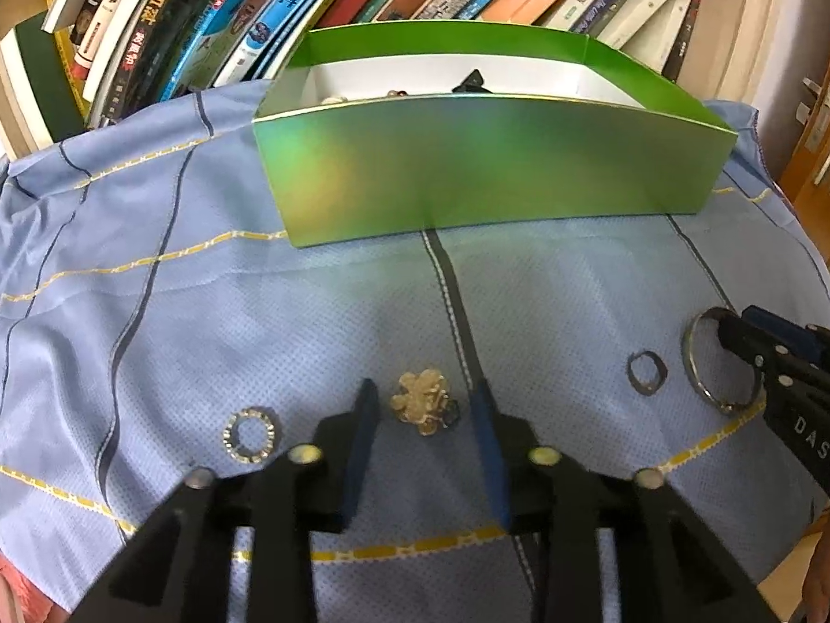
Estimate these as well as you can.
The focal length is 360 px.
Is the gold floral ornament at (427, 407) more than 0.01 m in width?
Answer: yes
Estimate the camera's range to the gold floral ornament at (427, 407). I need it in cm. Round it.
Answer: about 12 cm
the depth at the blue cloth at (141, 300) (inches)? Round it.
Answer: about 6 in
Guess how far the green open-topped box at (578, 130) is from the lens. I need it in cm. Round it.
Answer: about 14 cm
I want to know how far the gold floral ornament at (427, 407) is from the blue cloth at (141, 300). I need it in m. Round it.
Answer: about 0.17 m
